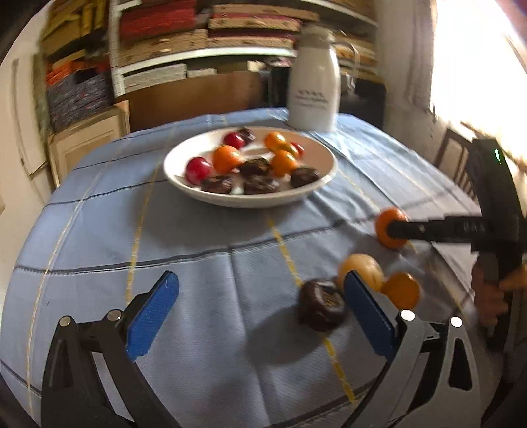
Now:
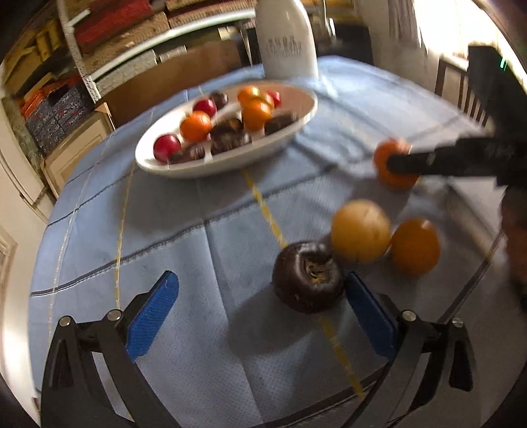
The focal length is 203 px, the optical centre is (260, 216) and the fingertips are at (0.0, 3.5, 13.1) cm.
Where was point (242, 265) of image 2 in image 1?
[262, 291]
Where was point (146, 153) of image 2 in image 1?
[175, 169]
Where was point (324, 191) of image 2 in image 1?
[332, 242]
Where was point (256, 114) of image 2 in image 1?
[283, 162]
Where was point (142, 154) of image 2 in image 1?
[171, 169]
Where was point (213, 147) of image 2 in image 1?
[246, 186]
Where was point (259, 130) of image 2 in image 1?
[283, 177]
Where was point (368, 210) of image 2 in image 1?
[370, 261]
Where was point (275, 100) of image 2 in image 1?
[300, 153]
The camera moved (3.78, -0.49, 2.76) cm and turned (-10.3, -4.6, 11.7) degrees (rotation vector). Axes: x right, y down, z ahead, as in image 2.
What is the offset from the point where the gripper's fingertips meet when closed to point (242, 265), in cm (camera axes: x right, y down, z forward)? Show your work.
In image 1: (262, 291)
Lens distortion: small
With the camera's turn undone = (262, 291) rotated by (10.3, 4.6, -11.7) degrees = (289, 249)
Shift in x = 289 − 242 = 47 px
Pixels from centre = 289 − 260 = 29 px
Depth = (focal length × move right − pixels from centre × move ahead) ÷ shift = (203 × 3.78 − 29 × 2.76) ÷ 47 = (767.34 − 80.04) ÷ 47 = 687.3 ÷ 47 = 14.6 cm
Right of the camera = (x − centre x) × depth ÷ focal length = (242 − 260) × 14.6 ÷ 203 = -1.3 cm
Down from the camera = (y − centre y) × depth ÷ focal length = (265 − 216) × 14.6 ÷ 203 = 3.5 cm
From the fingertips = (right, down, depth) − fingertips = (-1.3, 3.5, 14.6) − (0.0, 3.5, 13.1) = (-1.3, 0.0, 1.5) cm
Between the fingers? maybe
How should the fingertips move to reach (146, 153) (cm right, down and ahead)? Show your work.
In image 1: (175, 169)
Lens distortion: too large to triangulate
Depth ≈ 24.1 cm
Right of the camera ≈ -16.0 cm
Down from the camera ≈ -8.8 cm
From the fingertips = (right, down, depth) − fingertips = (-16.0, -8.8, 24.1) − (0.0, 3.5, 13.1) = (-16.0, -12.3, 11.0) cm
Between the fingers? no
